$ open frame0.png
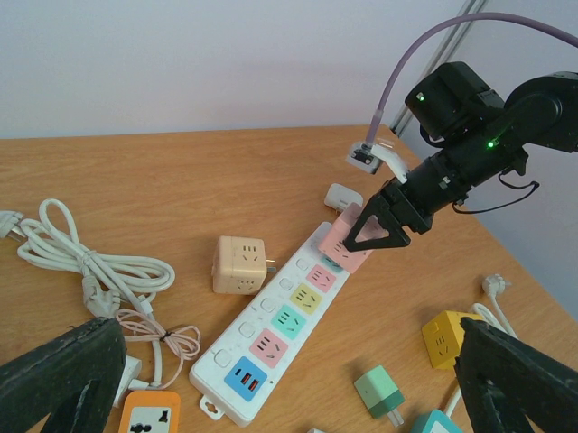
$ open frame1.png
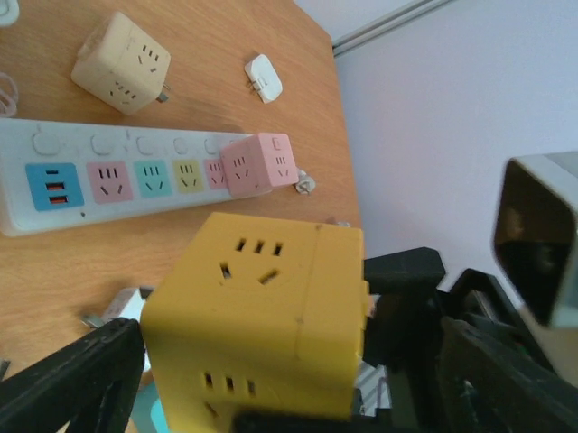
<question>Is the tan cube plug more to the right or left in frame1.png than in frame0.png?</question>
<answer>left</answer>
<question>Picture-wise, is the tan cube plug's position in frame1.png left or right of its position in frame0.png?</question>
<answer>left</answer>
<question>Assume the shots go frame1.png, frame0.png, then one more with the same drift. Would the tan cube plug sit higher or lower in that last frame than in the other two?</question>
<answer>lower</answer>
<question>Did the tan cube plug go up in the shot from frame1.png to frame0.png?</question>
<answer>no</answer>
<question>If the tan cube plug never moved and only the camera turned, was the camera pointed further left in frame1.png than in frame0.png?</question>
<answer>no</answer>
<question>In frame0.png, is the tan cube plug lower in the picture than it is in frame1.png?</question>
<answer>yes</answer>
